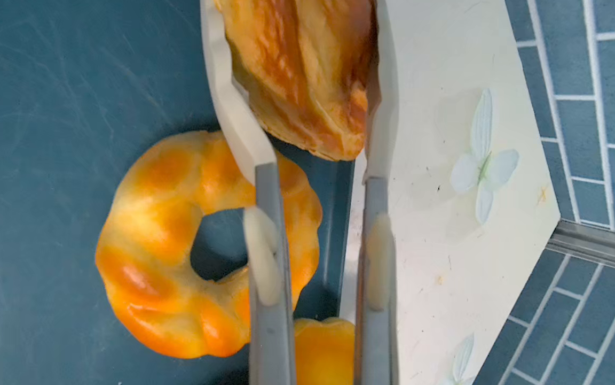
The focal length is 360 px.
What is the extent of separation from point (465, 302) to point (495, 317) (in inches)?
3.42

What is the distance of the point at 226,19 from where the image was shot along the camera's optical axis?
0.350 ft

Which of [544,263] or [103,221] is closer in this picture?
[103,221]

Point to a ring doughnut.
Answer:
(154, 244)

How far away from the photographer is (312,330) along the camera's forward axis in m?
0.201

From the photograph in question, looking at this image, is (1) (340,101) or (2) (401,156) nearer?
(1) (340,101)

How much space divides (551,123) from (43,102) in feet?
1.444

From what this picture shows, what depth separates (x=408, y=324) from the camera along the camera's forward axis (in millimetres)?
315

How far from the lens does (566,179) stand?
440mm

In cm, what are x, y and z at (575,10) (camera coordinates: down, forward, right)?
(-13.1, 29.2, 21.0)

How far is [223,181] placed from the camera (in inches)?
6.19

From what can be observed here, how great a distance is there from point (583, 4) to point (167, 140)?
318 millimetres

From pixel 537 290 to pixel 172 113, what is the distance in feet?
1.823

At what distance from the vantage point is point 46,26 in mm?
137

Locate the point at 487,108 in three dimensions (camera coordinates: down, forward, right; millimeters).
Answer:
(-67, 324, 160)

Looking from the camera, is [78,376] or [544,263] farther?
[544,263]

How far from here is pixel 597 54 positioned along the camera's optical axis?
12.01 inches

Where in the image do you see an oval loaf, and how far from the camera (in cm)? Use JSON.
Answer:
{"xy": [298, 27], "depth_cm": 11.3}

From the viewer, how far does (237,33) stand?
107mm
